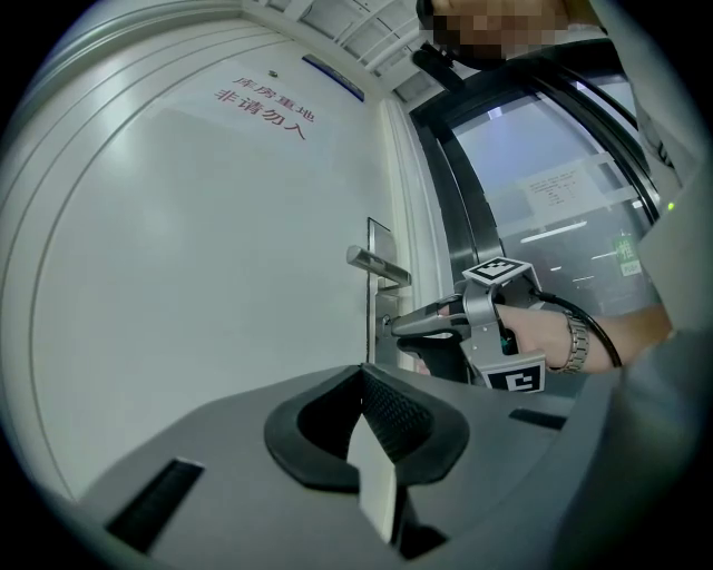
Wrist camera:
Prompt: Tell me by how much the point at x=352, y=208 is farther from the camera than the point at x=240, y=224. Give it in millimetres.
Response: 129 millimetres

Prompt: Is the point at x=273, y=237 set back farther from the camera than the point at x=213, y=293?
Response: Yep

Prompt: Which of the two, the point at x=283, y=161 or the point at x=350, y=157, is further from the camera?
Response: The point at x=350, y=157

